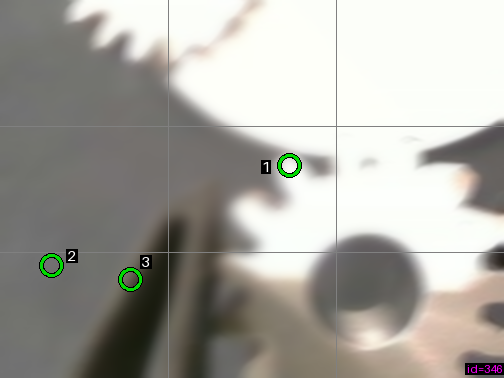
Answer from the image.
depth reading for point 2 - 21.3 cm
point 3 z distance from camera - 9.7 cm
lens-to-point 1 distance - 10.7 cm
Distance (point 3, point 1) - 2.6 cm
